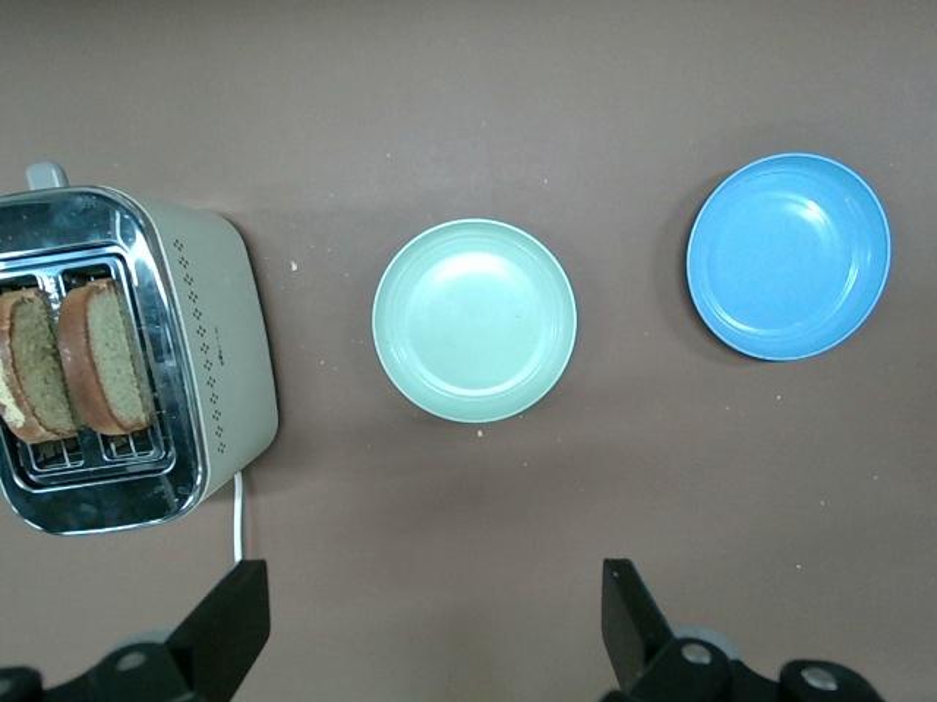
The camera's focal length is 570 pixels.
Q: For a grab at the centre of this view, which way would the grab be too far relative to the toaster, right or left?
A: right
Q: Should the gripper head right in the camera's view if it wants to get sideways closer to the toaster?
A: no
